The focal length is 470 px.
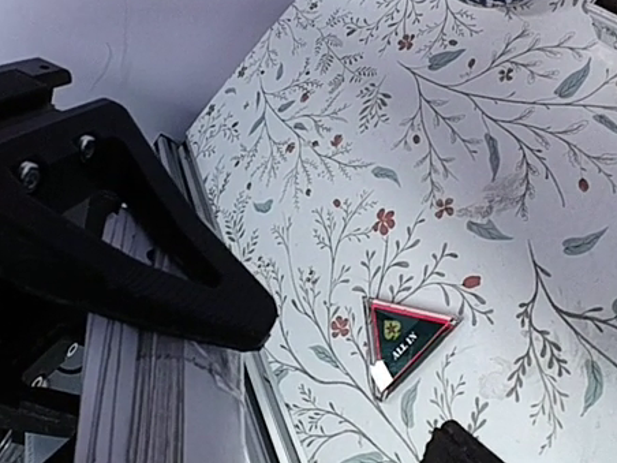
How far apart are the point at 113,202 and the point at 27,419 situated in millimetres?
69

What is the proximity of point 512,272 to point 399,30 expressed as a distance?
0.244m

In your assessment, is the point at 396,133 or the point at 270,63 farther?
the point at 270,63

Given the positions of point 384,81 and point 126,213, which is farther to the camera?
point 384,81

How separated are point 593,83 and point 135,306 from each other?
278mm

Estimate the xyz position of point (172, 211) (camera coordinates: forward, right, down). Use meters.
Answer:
(0.112, -0.033, -0.005)

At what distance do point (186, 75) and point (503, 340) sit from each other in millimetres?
550

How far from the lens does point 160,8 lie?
1.781ft

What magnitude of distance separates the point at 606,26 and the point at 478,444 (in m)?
0.254

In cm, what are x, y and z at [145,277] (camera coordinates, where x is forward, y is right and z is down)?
(8.9, -3.3, 0.9)

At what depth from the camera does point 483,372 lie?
23.1cm

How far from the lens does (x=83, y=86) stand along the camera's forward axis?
1.874ft

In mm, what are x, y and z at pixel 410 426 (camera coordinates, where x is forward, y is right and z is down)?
(247, 60, 111)

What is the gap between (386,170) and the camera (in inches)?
13.16

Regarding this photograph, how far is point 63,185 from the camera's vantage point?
0.101m

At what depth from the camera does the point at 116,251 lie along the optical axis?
88 mm

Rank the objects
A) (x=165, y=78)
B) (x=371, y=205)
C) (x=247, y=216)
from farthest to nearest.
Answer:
(x=165, y=78), (x=247, y=216), (x=371, y=205)

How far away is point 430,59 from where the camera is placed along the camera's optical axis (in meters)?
0.342

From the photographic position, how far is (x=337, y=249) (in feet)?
1.110

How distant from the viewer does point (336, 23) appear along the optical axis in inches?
17.72

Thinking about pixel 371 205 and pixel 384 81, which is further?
pixel 384 81

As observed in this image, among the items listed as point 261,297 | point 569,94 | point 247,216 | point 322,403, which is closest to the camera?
point 261,297
